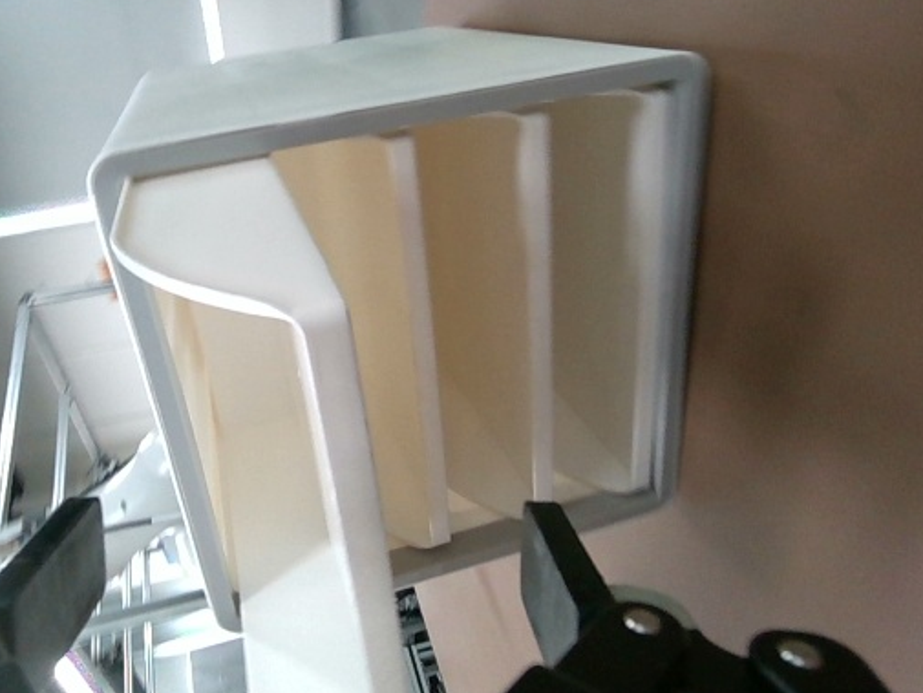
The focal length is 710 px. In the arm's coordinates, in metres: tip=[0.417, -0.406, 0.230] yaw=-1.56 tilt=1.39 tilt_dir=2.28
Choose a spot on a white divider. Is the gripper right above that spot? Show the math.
White divider: at (214, 236)
Going straight down, the gripper lands: right of the image
Error right in the image ≈ -0.110 m
Error up in the image ≈ 0.002 m
Image right, in the arm's axes = (cos(yaw), sin(yaw)) = (cos(-1.56), sin(-1.56)) = (0.011, -1.000)
Image up, in the arm's axes = (-sin(yaw), cos(yaw)) = (1.000, 0.011)
Move = error right × image right + error up × image up = -0.110 × (0.011, -1.000) + 0.002 × (1.000, 0.011) = (0.001, 0.110) m
Goal = tip + move = (0.417, -0.406) + (0.001, 0.110) = (0.418, -0.296) m
Length of the move = √(0.001² + 0.110²) = 0.110 m
Lined up (within 0.02 m)? 0.110 ≥ 0.02, so no
